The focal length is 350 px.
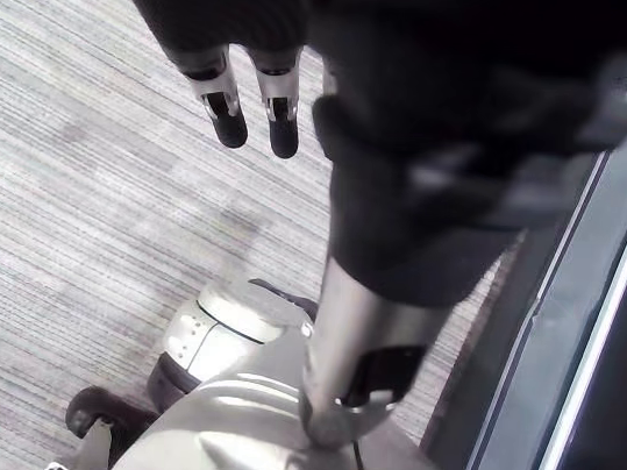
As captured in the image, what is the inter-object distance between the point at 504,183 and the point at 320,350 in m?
0.053

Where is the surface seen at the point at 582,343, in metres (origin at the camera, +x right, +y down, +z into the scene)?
(0.352, 0.142, 0.451)

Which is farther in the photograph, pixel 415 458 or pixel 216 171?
pixel 216 171

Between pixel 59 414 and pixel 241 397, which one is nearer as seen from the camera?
pixel 241 397

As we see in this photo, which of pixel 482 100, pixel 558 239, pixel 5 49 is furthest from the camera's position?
pixel 5 49

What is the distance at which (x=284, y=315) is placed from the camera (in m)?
0.302

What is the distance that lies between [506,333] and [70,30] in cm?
77.9

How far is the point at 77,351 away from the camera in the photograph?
502 mm

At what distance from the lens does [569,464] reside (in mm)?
425

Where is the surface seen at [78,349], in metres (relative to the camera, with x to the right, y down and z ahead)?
(-0.330, 0.161, 0.503)

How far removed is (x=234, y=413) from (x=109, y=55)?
24.31 inches

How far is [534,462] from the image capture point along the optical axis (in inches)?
16.88

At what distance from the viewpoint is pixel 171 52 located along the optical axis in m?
0.108

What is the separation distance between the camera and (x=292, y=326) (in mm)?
270

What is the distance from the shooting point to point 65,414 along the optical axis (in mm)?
492

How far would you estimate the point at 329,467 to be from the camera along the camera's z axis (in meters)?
0.091

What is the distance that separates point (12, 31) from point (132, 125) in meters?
0.221

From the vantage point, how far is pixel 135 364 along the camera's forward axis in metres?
0.509

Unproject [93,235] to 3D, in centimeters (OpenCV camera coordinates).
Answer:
(-31.8, 0.1, 51.8)

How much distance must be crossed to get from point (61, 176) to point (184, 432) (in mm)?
558

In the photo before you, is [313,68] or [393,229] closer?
[393,229]

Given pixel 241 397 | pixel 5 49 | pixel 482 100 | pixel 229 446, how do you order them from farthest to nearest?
1. pixel 5 49
2. pixel 241 397
3. pixel 229 446
4. pixel 482 100

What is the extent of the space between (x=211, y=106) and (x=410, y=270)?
13.3 cm
